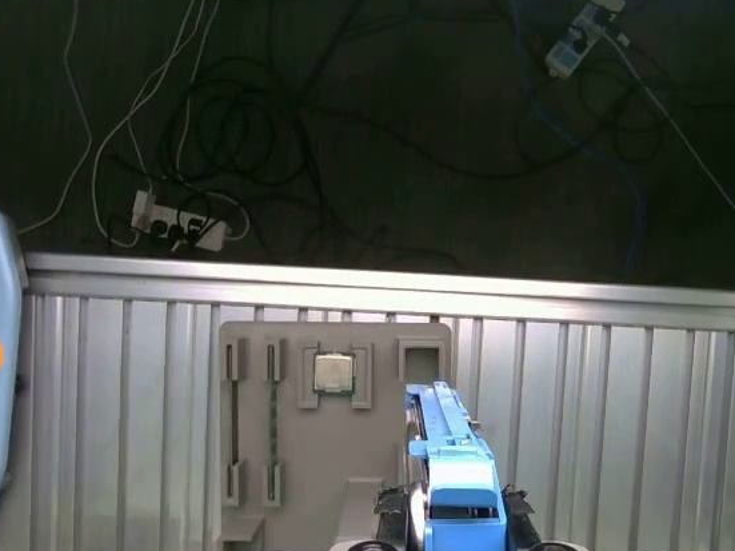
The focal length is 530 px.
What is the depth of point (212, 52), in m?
1.26
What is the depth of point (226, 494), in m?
0.45
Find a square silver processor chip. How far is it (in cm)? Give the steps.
Pixel: (335, 368)
Edges: (315, 373), (354, 373)
Apparent span = 354 - 315 = 39 px
Real span ≈ 3.4 cm
Distance = focal length * real span / apparent span = 530 * 3.4 / 39 = 46.2 cm
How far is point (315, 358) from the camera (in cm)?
45.9
